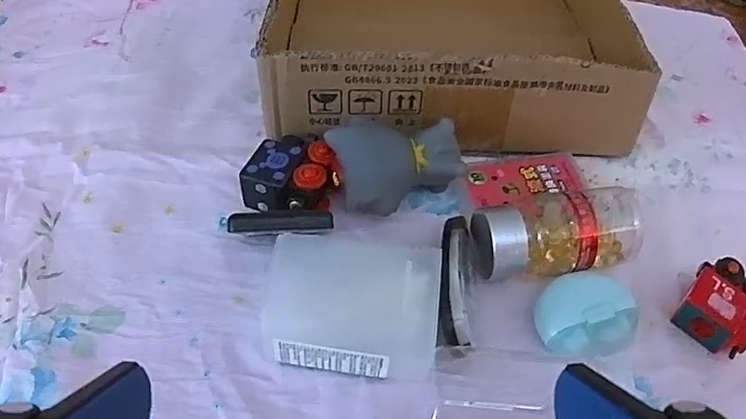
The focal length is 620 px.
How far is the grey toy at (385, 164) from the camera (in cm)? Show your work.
Real size ≈ 6.9 cm
Endpoints: (341, 177), (457, 145)
Size in the image = √((457 - 341)² + (177 - 145)²) = 120 px
Distance = focal length · real size / size in the image = 620 · 6.9 / 120 = 35.6 cm
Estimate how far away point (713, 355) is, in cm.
30.8
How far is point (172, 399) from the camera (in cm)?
28.7
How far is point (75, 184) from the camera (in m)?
0.37
